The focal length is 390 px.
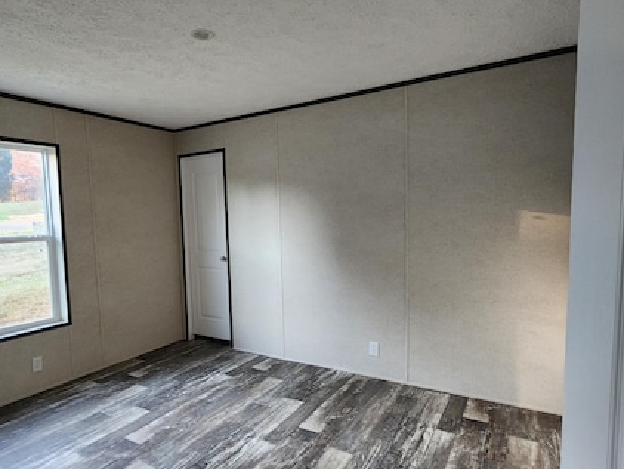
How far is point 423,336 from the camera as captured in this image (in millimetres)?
3178

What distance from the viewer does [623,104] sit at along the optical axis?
57 centimetres

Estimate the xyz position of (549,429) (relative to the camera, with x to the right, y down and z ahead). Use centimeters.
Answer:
(151, 127, 263)

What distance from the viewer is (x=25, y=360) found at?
2.94m

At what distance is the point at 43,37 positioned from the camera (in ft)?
6.80

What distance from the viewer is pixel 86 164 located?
11.3 feet

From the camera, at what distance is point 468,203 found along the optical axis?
3.01 metres

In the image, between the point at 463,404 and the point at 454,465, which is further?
the point at 463,404

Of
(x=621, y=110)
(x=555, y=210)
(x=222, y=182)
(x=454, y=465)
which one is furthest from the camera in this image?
(x=222, y=182)

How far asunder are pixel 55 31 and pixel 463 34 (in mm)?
2263

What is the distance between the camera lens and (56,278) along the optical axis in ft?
10.6

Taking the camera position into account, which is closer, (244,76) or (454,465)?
(454,465)

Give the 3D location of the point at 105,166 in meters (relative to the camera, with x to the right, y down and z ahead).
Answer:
(-1.99, -0.65, 3.62)

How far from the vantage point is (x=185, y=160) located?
14.4 ft

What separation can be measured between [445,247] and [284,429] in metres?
1.77

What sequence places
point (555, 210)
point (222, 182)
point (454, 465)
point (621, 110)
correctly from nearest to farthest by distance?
point (621, 110), point (454, 465), point (555, 210), point (222, 182)

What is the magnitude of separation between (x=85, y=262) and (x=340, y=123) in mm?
2620

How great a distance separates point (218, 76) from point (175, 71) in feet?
0.98

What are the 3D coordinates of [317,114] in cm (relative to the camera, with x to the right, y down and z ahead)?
(2, -104, 355)

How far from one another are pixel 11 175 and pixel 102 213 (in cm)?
80

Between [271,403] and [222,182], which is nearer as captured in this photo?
[271,403]

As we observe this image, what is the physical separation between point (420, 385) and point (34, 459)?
2768 millimetres

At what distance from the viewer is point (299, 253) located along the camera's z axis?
3696 mm
